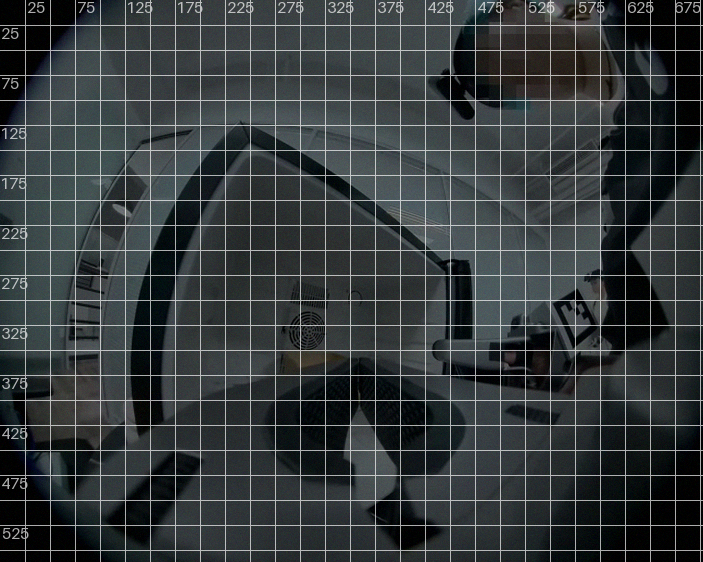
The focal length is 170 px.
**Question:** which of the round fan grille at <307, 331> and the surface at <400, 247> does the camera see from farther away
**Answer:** The round fan grille at <307, 331> is the farther one.

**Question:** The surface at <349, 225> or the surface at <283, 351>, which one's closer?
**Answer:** Pretty sure it's the surface at <349, 225>.

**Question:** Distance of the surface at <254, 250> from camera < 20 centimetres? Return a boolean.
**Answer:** false

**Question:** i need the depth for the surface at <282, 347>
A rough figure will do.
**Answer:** 30 centimetres or so.

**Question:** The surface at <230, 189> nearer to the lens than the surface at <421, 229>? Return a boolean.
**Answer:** true

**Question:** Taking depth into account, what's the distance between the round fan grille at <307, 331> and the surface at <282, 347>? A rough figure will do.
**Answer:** About 6 centimetres.

